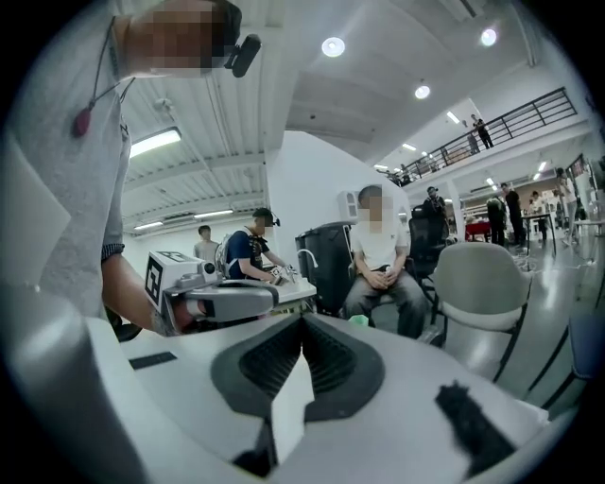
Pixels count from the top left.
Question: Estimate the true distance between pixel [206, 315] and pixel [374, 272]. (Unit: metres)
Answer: Estimated: 0.943m.

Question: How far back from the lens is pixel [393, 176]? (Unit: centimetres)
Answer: It's roughly 567.1cm from the lens.

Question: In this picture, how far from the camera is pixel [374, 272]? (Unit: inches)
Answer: 34.4in, roughly.

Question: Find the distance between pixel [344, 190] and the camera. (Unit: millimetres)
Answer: It's roughly 2880mm from the lens.

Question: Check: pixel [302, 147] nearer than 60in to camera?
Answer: No

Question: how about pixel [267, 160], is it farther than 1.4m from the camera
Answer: Yes

